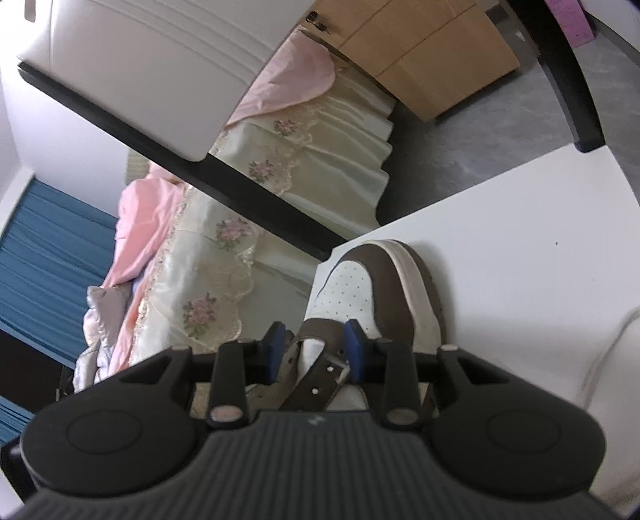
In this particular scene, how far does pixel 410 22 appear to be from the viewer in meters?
0.567

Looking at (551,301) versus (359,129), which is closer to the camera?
(551,301)

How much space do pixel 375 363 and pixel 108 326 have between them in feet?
2.568

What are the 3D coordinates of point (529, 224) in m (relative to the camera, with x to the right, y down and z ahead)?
(0.146, -0.022, 0.163)

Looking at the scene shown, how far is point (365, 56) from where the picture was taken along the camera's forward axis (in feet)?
2.289

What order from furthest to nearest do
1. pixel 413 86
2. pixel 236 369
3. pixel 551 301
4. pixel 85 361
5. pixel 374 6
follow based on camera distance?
pixel 413 86 > pixel 85 361 > pixel 374 6 > pixel 551 301 > pixel 236 369

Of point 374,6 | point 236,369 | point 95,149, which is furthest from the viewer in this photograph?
point 95,149

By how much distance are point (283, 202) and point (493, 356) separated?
0.276 m

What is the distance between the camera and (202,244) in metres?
0.486

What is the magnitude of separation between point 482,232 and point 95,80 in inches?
14.84

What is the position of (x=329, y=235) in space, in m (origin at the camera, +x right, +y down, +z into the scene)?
(0.020, -0.028, 0.376)

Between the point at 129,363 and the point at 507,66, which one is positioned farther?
the point at 507,66

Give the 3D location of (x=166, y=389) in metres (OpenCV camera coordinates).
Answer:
(-0.036, 0.032, 0.061)

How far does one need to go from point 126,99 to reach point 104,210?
3294mm

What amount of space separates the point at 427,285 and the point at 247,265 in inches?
14.07

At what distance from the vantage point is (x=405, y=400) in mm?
61

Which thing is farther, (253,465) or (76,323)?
(76,323)

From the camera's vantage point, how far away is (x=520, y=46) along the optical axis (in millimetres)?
611

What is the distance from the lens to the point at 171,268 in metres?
0.470

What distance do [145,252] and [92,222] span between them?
2.774 meters

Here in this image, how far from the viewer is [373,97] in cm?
89.5

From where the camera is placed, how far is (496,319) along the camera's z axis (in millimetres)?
161

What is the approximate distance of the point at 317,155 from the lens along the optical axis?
677 mm
